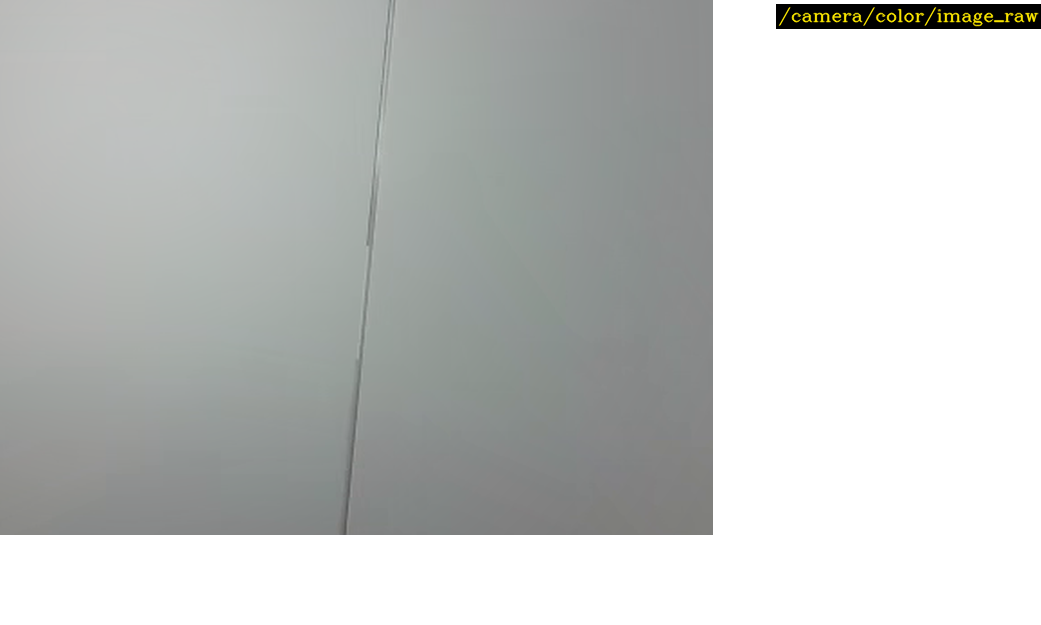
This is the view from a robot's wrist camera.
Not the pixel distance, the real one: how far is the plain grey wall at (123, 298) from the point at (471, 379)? approximately 20.6 cm
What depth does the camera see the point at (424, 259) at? approximately 62.9 cm
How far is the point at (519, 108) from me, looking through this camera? approximately 63.5 cm
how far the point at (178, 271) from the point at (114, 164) approximately 7.2 cm
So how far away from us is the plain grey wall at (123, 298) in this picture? approximately 62.1 cm
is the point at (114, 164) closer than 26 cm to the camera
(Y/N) N
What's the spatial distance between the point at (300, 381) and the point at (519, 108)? approximately 20.3 cm
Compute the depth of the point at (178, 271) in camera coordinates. approximately 62.3 cm
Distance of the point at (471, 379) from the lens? approximately 62.7 cm
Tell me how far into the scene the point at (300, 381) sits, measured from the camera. approximately 62.3 cm
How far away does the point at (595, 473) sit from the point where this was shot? approximately 62.6 cm
